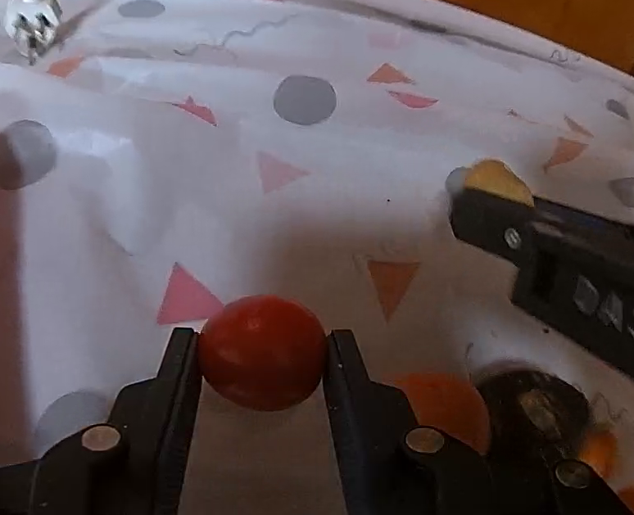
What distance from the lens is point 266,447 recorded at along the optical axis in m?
0.145

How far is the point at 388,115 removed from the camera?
0.243m

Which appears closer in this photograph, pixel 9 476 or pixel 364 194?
pixel 9 476

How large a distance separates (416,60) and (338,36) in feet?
0.177

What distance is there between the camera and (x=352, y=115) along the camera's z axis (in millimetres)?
240

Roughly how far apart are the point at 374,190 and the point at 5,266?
16.1 centimetres

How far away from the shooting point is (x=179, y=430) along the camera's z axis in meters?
0.088

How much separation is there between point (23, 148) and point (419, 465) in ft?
0.593

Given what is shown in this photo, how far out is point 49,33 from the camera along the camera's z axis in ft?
0.737

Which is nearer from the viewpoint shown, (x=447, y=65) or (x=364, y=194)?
(x=364, y=194)

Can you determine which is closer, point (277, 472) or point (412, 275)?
point (277, 472)

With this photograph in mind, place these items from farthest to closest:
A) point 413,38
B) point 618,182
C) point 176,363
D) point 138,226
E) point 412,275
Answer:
point 413,38 > point 618,182 > point 412,275 > point 138,226 > point 176,363

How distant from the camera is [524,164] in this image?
0.272 metres

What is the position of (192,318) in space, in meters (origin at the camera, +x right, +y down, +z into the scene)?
(-0.041, 0.021, 0.163)

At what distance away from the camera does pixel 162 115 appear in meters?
0.202

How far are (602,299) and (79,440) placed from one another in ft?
0.303

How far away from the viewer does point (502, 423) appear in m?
0.154

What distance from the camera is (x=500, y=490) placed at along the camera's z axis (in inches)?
2.88

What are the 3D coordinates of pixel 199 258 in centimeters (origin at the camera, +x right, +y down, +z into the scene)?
(-4.2, 0.1, 17.8)

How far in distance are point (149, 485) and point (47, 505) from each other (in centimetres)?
1.7

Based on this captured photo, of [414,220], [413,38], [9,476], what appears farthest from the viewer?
[413,38]

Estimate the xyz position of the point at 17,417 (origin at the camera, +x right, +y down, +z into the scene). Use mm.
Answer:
(-84, 49, 121)

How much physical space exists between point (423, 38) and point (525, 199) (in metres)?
0.206
